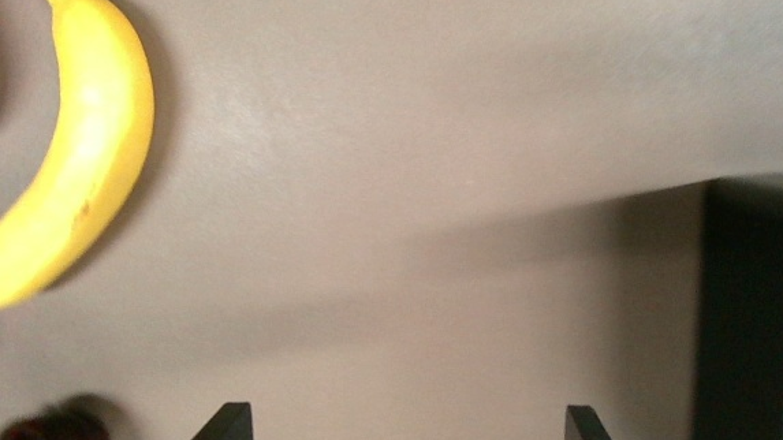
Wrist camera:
Without any mirroring error, which side of the gripper does the banana show up on in the camera image, right or left? -> left
Suppose the photo fades out column by column, beginning on the right. Is the banana gone before the middle of the picture? -> no
